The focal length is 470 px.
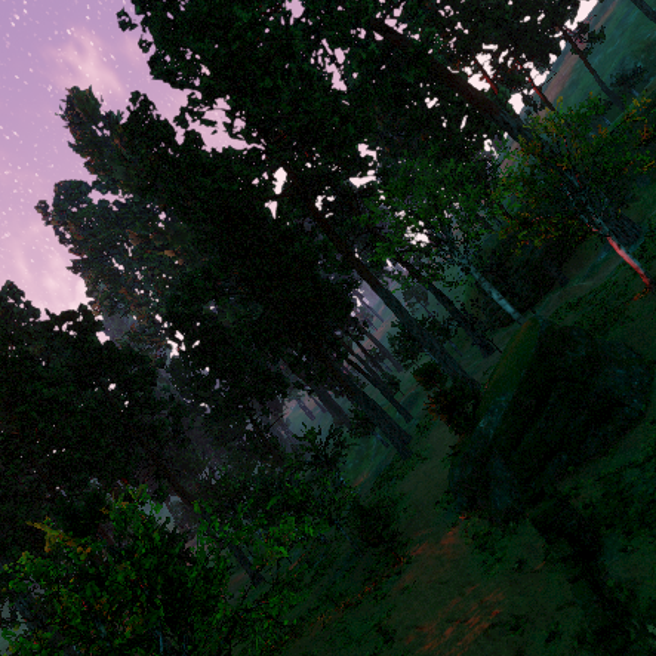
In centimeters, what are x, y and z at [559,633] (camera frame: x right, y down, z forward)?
(628, 832, 1242)

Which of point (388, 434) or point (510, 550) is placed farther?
point (388, 434)

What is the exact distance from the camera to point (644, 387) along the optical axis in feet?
60.2

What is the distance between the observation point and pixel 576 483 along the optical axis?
16.9 meters

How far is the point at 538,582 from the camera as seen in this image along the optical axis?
1503cm

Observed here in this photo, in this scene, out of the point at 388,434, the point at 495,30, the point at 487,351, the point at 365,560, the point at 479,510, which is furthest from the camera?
the point at 495,30

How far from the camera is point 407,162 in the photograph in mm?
36361

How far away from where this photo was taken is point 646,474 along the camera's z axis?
14.8m

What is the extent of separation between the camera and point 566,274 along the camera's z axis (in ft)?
152

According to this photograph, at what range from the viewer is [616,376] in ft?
61.3

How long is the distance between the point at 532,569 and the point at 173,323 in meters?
36.5

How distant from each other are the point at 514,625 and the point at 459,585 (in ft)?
13.1

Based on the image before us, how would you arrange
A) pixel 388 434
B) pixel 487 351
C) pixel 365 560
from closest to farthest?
pixel 365 560, pixel 388 434, pixel 487 351

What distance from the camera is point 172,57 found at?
34.1 meters

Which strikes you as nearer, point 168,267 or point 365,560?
point 365,560

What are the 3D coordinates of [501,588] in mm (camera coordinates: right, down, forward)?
(5856, 8852, 15550)

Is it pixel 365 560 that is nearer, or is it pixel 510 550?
pixel 510 550

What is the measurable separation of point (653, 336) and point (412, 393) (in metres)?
33.5

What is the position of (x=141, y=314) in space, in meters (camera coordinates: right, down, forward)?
(-27.28, -1.74, 70.18)

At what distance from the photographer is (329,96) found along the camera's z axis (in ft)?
121

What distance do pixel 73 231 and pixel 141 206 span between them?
10.9 metres

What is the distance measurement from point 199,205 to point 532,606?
3508 centimetres

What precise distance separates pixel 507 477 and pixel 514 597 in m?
4.98
